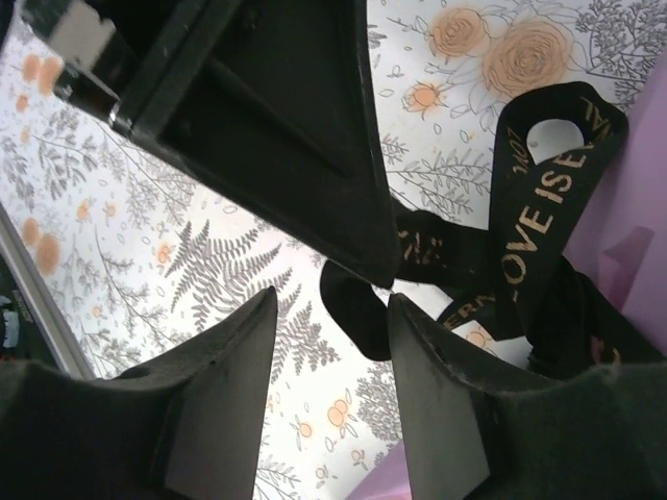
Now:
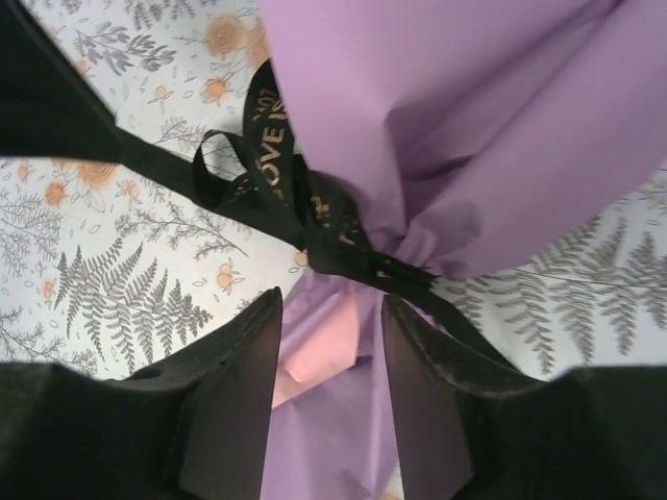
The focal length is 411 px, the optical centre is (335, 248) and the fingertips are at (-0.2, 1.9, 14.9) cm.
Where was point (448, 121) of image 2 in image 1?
out of view
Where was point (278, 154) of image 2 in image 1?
[534, 248]
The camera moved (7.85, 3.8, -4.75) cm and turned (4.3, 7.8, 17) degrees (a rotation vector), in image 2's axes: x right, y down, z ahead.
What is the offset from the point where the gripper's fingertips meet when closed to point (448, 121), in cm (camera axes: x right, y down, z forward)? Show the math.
Same point in image 1: out of view, so can't triangulate
Depth by eye ≈ 17.6 cm
Right of the camera = (x - centre x) * depth / focal length = (448 - 335) * 17.6 / 411 = 4.8 cm
Down from the camera = (y - centre y) * depth / focal length = (121 - 248) * 17.6 / 411 = -5.4 cm
From the fingertips = (right, down, depth) - fingertips = (4.8, -5.4, 17.6) - (-0.2, 1.9, 14.9) = (5.0, -7.3, 2.7) cm
Between the fingers? no
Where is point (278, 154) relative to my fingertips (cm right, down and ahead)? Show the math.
Same point in image 1: (534, 248)
Lens distortion: small
Corrected for the turn = (534, 248) rotated by (-4.3, -7.8, -17) degrees = (466, 231)
Shift in x = 466 - 278 = 188 px
Pixels from centre = 466 - 335 = 131 px
Depth = (focal length * move right - pixels from centre * move ahead) / shift = (411 * 7.85 - 131 * (-4.75)) / 188 = (3226.35 - (-622.25)) / 188 = 3848.6 / 188 = 20.5 cm
Right of the camera = (x - centre x) * depth / focal length = (278 - 335) * 20.5 / 411 = -2.8 cm
Down from the camera = (y - centre y) * depth / focal length = (154 - 248) * 20.5 / 411 = -4.7 cm
From the fingertips = (right, down, depth) - fingertips = (-2.8, -4.7, 20.5) - (-0.2, 1.9, 14.9) = (-2.6, -6.6, 5.6) cm
Between the fingers? no
